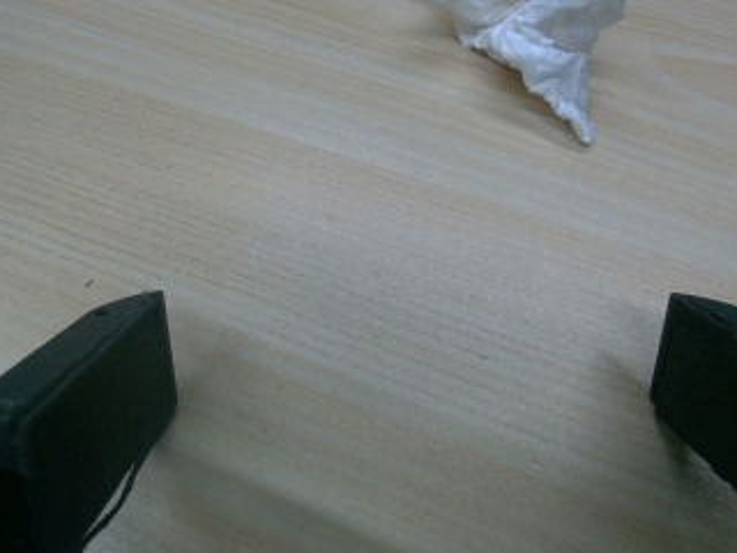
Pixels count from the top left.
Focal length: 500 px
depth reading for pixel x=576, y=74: 123 mm
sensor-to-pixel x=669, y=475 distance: 92 mm
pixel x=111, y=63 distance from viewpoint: 141 mm
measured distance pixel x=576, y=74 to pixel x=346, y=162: 61 mm
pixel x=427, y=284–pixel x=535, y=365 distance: 28 mm
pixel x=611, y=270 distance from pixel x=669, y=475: 43 mm
